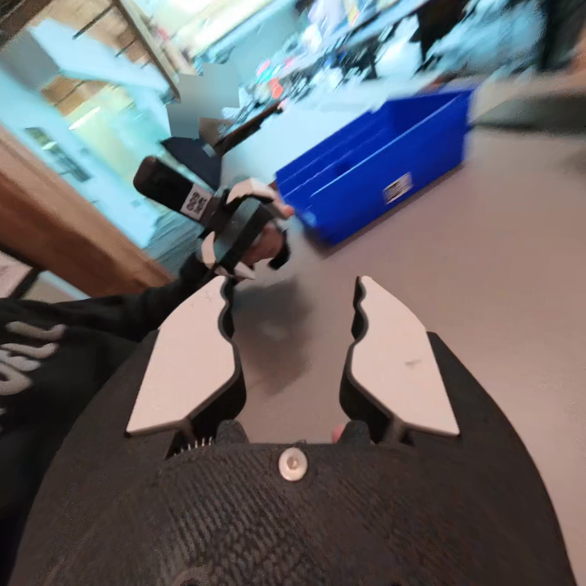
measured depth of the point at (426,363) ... 7.7cm
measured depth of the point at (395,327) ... 9.1cm
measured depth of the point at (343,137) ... 51.4cm
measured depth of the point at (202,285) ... 39.1cm
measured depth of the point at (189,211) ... 31.4cm
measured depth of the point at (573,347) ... 19.0cm
